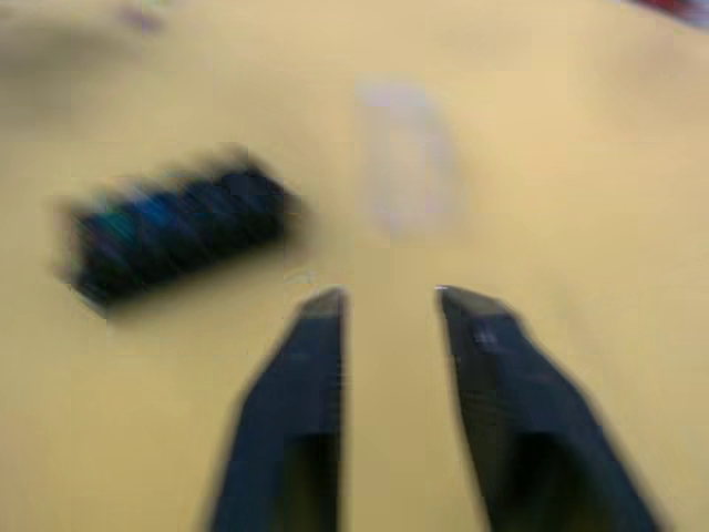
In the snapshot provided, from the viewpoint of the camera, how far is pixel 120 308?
7.00 inches

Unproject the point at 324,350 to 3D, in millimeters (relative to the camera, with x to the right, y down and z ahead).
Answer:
(-5, 14, 70)

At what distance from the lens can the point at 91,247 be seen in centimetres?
17.3

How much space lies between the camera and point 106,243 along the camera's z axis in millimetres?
174

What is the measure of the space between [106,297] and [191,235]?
0.042m

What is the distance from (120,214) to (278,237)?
6.7 cm

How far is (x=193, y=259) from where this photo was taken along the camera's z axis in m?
0.187

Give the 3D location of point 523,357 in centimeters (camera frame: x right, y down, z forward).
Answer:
(2.6, 1.4, 6.8)

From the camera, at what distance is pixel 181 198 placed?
188 millimetres

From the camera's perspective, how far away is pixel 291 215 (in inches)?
8.05

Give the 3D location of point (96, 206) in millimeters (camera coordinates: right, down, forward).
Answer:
(-111, -25, 185)

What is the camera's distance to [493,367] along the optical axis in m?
0.067

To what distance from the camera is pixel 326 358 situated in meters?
0.069

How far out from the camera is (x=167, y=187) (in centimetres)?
19.2
